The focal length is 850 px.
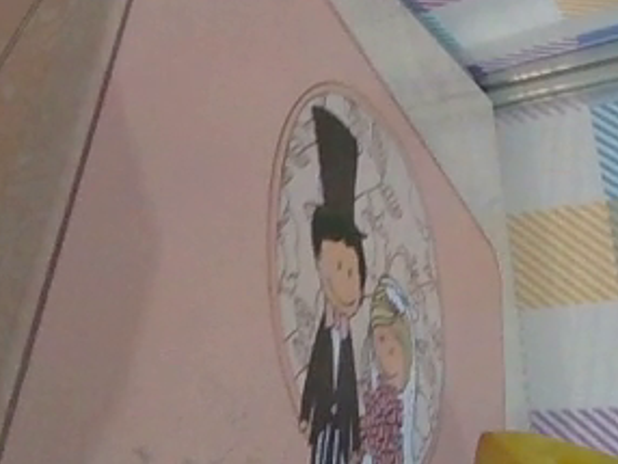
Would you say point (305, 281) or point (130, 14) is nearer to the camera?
point (130, 14)

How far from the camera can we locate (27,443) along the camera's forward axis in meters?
0.12

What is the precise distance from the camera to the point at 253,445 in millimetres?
172

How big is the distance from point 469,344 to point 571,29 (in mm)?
517

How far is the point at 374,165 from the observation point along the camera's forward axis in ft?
0.84

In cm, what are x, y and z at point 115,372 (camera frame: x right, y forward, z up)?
(-3.2, 13.8, -2.3)

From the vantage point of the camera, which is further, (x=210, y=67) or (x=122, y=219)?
(x=210, y=67)

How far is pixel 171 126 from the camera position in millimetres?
163

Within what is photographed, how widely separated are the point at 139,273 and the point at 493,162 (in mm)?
642

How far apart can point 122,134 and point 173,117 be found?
18mm

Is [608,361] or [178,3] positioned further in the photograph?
[608,361]

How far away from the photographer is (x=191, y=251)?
0.535 ft

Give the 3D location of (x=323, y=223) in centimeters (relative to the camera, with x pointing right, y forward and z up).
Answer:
(0.3, 21.7, 0.3)

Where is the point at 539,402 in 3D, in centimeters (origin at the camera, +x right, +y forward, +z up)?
(19.8, 77.9, -14.7)

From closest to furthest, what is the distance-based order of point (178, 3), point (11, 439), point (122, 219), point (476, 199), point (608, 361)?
point (11, 439), point (122, 219), point (178, 3), point (476, 199), point (608, 361)

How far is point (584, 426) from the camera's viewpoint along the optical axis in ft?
2.49

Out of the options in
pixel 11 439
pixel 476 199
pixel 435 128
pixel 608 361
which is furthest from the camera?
pixel 608 361

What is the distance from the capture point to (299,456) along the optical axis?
187 mm

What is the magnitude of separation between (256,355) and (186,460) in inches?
1.27

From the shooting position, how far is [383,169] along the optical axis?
0.860ft

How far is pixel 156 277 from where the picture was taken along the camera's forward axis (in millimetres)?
152

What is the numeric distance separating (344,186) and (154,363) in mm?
100

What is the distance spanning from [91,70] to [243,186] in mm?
48
